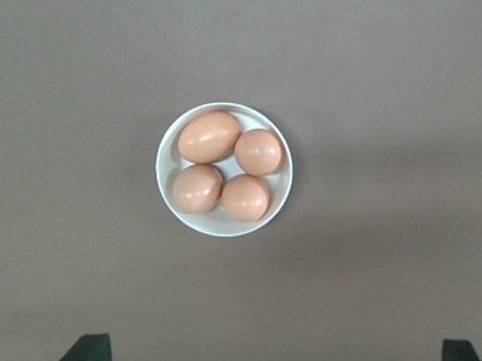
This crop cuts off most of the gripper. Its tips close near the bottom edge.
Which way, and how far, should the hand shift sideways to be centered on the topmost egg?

left by 8.4cm

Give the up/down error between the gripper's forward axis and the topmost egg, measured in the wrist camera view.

up by 2.7cm

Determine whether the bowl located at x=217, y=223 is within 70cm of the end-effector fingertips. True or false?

true

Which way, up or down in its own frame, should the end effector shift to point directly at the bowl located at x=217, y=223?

down

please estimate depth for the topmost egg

approximately 49.2cm

